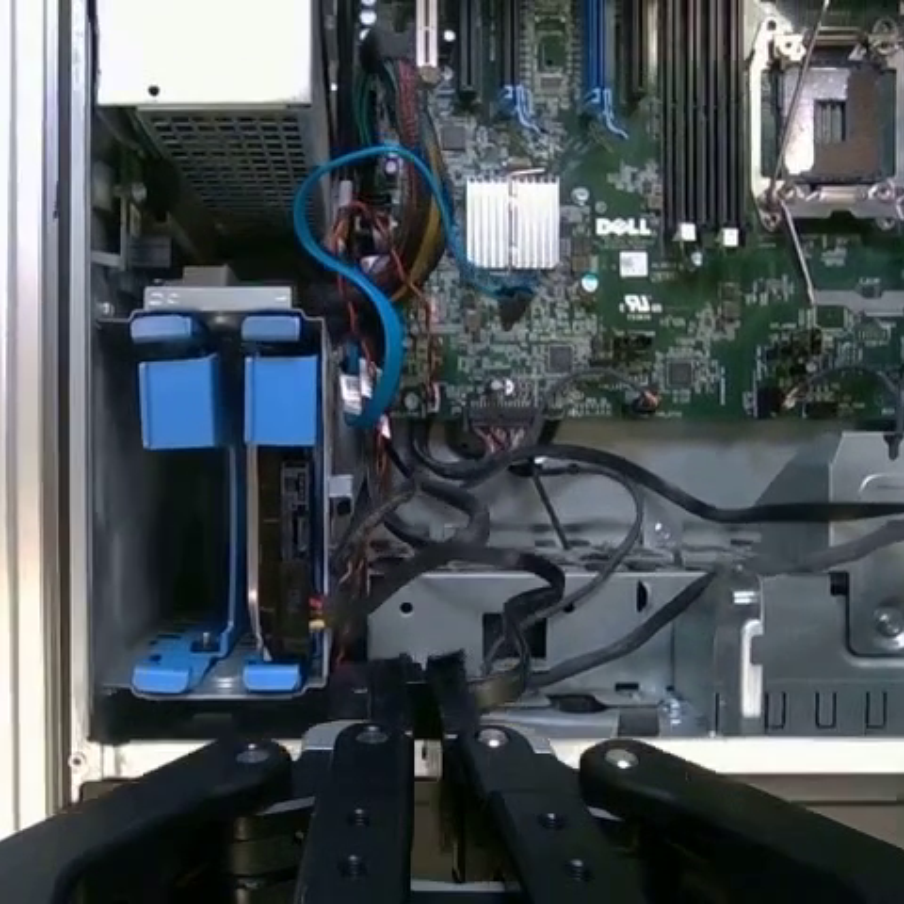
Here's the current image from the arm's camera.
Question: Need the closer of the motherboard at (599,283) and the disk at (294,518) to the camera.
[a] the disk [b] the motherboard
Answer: a

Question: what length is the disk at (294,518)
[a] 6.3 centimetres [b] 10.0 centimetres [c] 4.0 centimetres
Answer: a

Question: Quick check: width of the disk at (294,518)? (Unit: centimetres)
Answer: 1.7 centimetres.

